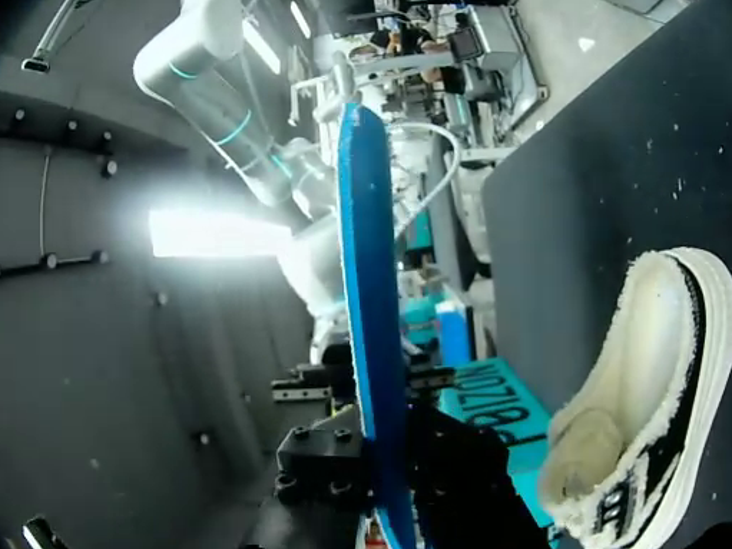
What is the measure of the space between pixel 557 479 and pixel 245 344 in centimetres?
387.5

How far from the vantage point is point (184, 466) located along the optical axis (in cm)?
206.4

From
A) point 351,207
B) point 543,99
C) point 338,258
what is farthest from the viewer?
point 543,99

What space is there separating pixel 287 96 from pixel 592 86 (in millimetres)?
5337

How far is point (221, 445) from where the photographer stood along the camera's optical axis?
8.729 ft

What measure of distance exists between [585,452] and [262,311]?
13.814 ft

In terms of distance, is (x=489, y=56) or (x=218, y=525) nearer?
(x=489, y=56)

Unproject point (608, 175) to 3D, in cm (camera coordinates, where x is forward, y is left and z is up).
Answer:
(18.4, -20.0, 8.9)

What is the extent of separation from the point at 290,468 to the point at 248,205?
4.097 m

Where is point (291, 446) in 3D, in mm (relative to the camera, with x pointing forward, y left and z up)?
(73, 22, -47)

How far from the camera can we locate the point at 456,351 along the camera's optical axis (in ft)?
4.773

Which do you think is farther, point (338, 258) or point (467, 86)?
point (467, 86)

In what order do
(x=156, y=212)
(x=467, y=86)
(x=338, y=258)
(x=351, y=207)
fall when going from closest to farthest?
(x=351, y=207) < (x=338, y=258) < (x=156, y=212) < (x=467, y=86)

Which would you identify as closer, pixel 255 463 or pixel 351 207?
pixel 351 207

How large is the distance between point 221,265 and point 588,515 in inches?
145.54

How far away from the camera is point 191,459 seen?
86.15 inches

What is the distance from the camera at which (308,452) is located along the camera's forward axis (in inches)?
2.78

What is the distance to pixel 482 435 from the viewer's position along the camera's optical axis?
0.077 m

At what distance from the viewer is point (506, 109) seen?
1.764 m

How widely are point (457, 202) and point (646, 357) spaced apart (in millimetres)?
1169

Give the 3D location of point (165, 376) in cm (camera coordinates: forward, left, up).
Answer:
(222.7, 187.0, -88.4)

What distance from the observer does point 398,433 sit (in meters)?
0.082

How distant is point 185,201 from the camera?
269.7 centimetres
